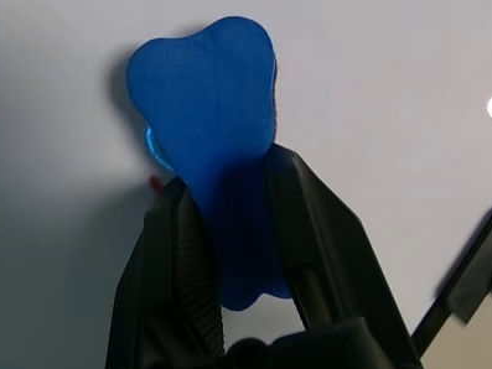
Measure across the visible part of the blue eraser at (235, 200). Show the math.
Actual size ≈ 7.3 cm
Edge pixels: (191, 34), (261, 294)
Apparent size = sqrt((261 - 191)^2 + (294 - 34)^2) = 269 px
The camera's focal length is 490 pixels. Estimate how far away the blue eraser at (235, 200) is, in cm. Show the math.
Depth = focal length * actual size / apparent size = 490 * 7.3 / 269 = 13.3 cm
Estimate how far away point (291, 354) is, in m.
0.06
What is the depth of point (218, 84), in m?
0.13
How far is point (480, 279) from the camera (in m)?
0.16
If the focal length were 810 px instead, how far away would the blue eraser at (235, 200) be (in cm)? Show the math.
Depth = focal length * actual size / apparent size = 810 * 7.3 / 269 = 22.0 cm
